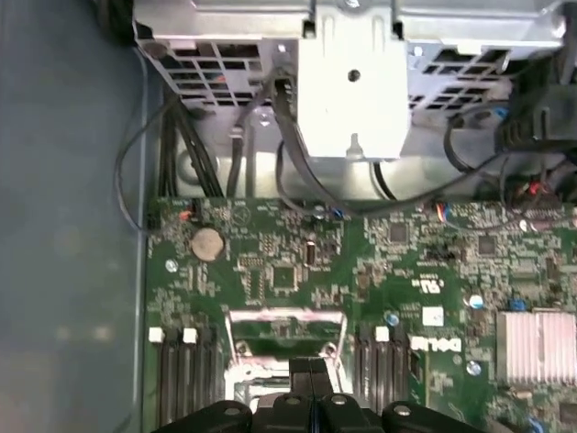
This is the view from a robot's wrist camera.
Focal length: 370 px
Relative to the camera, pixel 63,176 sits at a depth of 0.154 m.
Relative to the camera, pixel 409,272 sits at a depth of 0.234 m.
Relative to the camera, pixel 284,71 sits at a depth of 0.191 m.
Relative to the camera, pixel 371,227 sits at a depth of 0.236 m.
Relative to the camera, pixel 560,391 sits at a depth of 0.230 m.
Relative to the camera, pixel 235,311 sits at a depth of 0.232 m.
